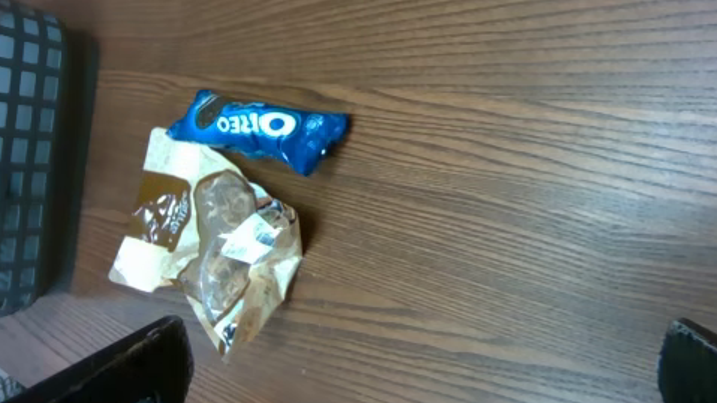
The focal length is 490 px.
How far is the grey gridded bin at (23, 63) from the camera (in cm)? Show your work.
Actual size ≈ 34.7 cm
Edge pixels: (21, 5), (21, 307)
Size in pixels = 307 - 5 = 302 px
Distance = focal length · actual size / size in pixels = 490 · 34.7 / 302 = 56.3 cm
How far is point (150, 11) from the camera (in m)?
0.551
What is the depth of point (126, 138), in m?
0.559
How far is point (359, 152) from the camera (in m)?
0.398
